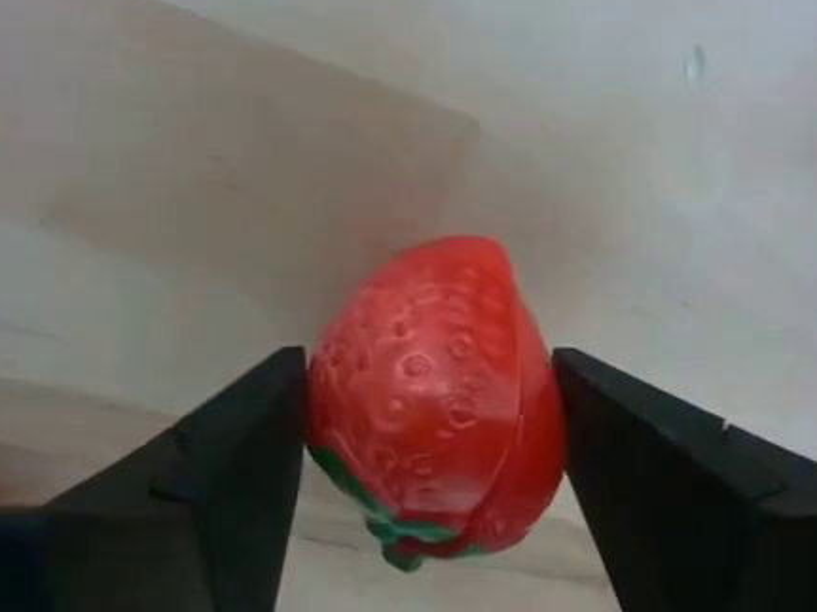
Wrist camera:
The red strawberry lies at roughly 8.6 centimetres from the camera.
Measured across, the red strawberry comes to 4.0 centimetres.
